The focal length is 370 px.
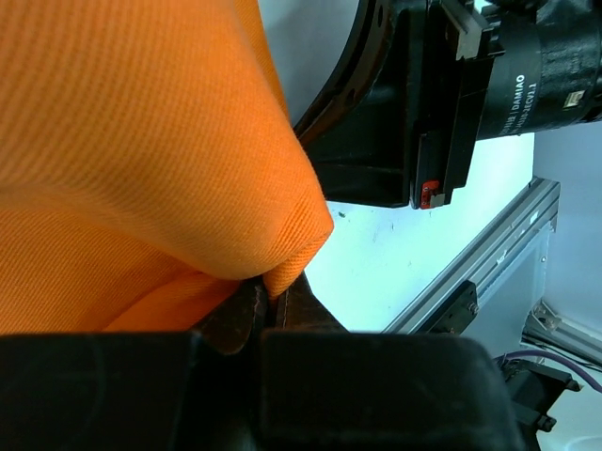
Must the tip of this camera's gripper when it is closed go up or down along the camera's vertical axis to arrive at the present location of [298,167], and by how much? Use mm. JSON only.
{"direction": "up", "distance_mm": 35}

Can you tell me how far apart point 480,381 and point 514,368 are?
0.378m

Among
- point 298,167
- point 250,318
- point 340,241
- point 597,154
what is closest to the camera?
point 250,318

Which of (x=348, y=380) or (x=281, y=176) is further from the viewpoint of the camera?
(x=281, y=176)

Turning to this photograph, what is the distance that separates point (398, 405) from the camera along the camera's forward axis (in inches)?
1.19

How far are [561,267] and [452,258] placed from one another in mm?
296

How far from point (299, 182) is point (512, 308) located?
585 millimetres

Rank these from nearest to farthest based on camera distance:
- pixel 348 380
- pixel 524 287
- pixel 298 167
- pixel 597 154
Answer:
pixel 348 380 → pixel 298 167 → pixel 597 154 → pixel 524 287

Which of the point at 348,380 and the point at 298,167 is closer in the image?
the point at 348,380

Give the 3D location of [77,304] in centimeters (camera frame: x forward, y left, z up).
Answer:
(15.0, 8.9, -3.1)

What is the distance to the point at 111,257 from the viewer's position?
0.148 m

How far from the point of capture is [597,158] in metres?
0.420

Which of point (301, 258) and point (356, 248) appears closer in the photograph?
point (301, 258)

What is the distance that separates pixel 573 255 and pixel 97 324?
24.50 inches

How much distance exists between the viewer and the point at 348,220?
0.907ft

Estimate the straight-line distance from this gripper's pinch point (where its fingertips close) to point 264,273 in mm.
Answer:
34

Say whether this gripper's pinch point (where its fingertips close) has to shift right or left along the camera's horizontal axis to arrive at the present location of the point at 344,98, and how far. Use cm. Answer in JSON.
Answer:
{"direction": "right", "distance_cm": 2.8}

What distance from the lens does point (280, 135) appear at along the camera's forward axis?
0.356ft

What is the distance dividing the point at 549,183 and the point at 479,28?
459 mm

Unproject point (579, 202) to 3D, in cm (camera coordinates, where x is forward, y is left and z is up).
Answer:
(47.5, -37.2, 3.5)

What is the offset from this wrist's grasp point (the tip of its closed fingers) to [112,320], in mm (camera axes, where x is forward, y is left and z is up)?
(5, 71, -22)

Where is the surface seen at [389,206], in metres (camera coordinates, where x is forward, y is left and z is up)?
(0.197, -0.051, 0.012)

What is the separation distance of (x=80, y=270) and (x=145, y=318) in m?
0.032

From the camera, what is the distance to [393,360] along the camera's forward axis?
0.107ft

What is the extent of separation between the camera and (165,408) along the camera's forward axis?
39 mm

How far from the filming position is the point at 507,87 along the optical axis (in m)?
0.145

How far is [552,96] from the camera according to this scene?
0.484 ft
